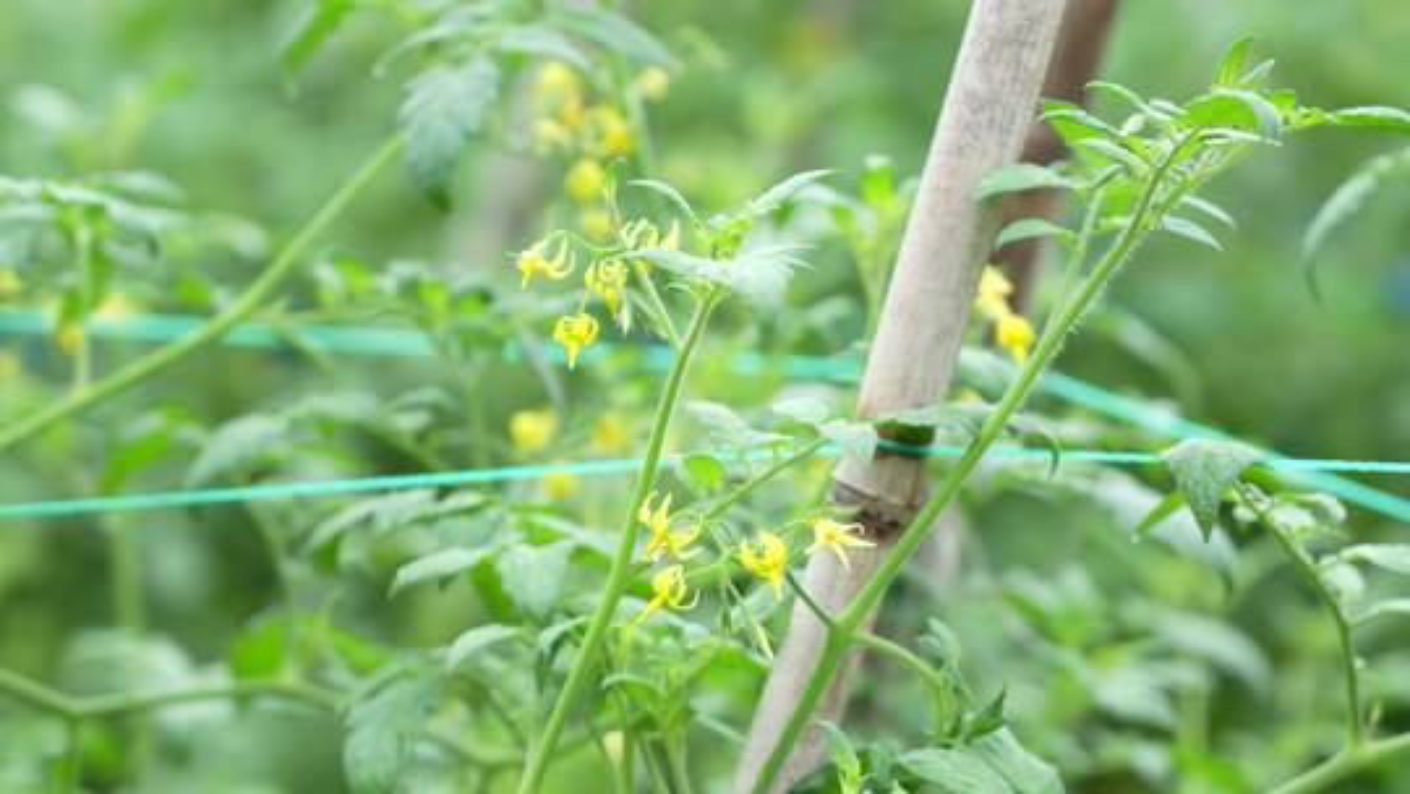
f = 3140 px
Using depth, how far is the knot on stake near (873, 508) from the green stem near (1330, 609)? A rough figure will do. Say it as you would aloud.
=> Seven inches
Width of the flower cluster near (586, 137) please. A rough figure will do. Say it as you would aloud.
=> Two inches
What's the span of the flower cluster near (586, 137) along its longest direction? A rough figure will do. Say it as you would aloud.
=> Three inches
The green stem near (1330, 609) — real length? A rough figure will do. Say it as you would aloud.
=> Four inches
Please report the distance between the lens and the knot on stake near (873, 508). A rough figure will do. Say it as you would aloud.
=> Forty-four inches
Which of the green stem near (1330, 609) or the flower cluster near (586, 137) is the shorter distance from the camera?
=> The green stem
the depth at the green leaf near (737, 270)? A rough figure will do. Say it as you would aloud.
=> Forty inches
